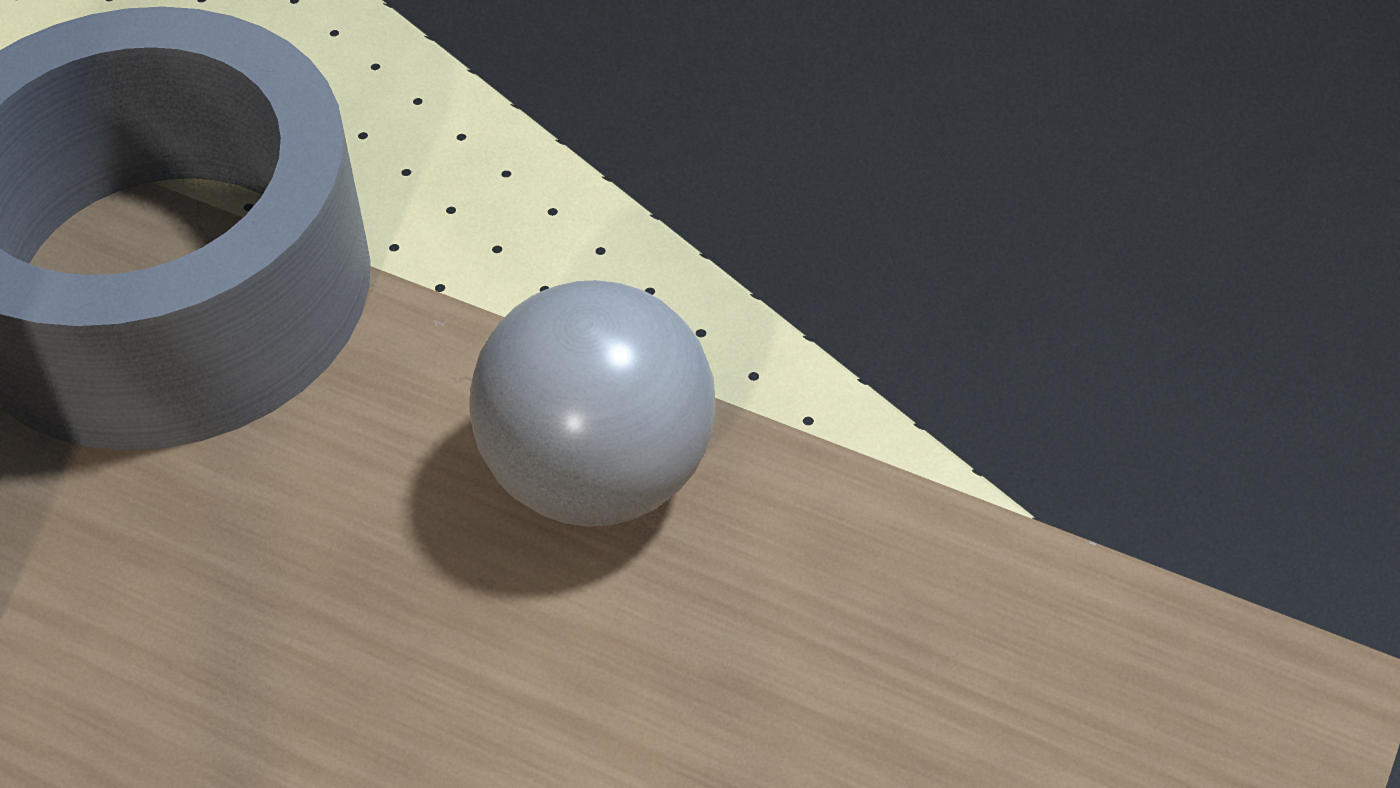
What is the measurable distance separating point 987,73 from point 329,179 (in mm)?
1436

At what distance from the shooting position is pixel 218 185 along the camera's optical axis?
55.9 cm

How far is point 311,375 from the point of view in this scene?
1.689 feet

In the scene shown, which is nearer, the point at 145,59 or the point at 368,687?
the point at 368,687

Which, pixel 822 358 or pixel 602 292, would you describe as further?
pixel 822 358

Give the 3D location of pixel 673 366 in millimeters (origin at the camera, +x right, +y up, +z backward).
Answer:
(-6, 6, -456)

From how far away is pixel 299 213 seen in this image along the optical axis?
19.16 inches

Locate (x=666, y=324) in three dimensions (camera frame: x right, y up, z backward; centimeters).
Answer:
(-0.8, 1.6, -46.2)

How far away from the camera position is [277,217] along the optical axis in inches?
19.13

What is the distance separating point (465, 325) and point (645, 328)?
8.5cm

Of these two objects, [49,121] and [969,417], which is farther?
[969,417]

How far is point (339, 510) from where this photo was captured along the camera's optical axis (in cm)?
49.3

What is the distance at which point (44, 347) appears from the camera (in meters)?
0.475

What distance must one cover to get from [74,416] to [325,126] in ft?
0.303

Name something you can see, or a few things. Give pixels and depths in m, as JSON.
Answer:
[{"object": "ball", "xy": [592, 403], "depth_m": 0.448}]

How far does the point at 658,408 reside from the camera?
0.452 metres

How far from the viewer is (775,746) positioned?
453 mm

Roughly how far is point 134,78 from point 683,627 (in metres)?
0.204
